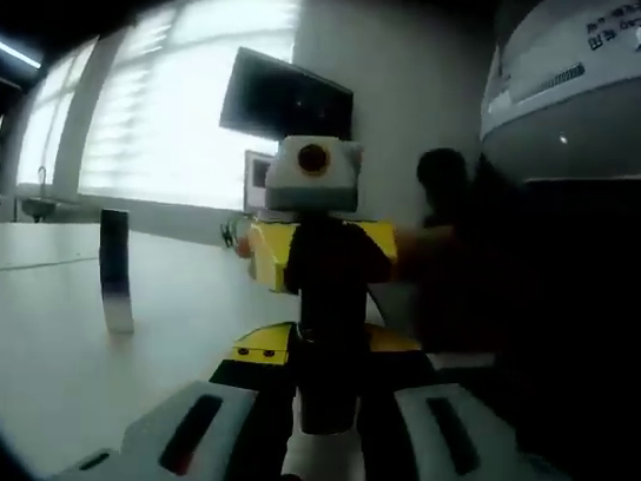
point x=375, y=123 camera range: 118.9 centimeters
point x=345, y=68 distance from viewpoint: 118.5 centimeters
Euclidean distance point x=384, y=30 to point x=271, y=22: 77.9 centimeters
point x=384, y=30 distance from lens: 116.5 centimeters
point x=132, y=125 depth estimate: 126.4 centimeters
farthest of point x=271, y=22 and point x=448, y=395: point x=271, y=22
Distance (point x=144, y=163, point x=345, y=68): 139.8 centimeters
